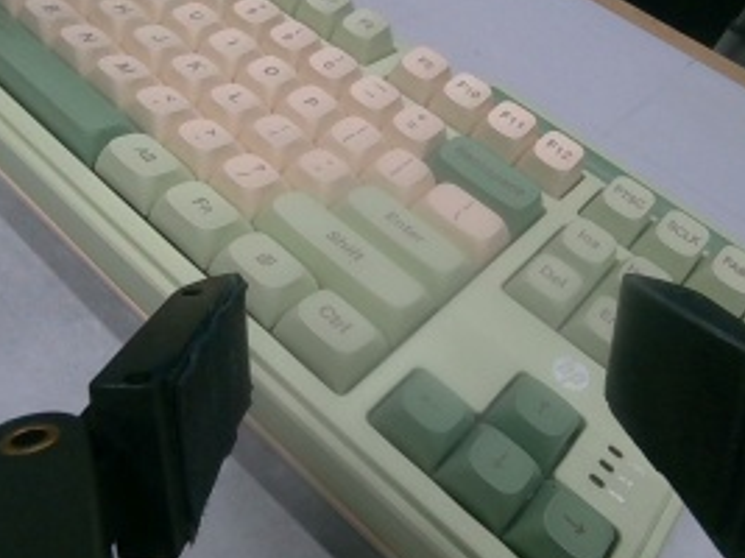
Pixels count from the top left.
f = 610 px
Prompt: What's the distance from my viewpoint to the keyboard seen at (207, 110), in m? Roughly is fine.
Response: Approximately 0.18 m.

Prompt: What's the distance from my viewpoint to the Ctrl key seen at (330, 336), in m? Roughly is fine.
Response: Approximately 0.14 m.

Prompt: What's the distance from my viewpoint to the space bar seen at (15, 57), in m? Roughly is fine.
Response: Approximately 0.17 m.

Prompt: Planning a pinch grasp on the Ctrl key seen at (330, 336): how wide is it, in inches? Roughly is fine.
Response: 1 in

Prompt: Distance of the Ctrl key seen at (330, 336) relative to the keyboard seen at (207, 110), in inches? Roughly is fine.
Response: roughly 3 in

